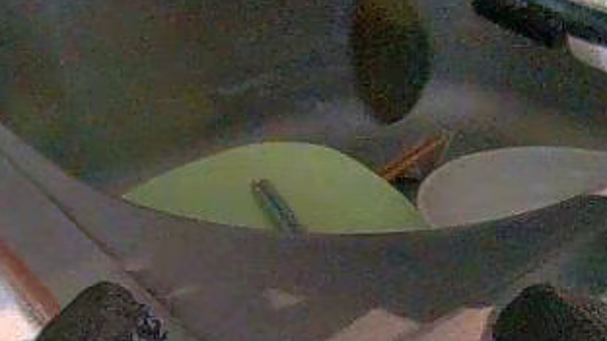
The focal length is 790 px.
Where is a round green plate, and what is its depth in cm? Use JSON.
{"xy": [286, 186], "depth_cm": 53.1}
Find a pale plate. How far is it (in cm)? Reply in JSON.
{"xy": [541, 182], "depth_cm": 48.7}
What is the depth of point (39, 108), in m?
0.456
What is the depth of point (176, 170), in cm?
53.9
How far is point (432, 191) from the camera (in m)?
0.477
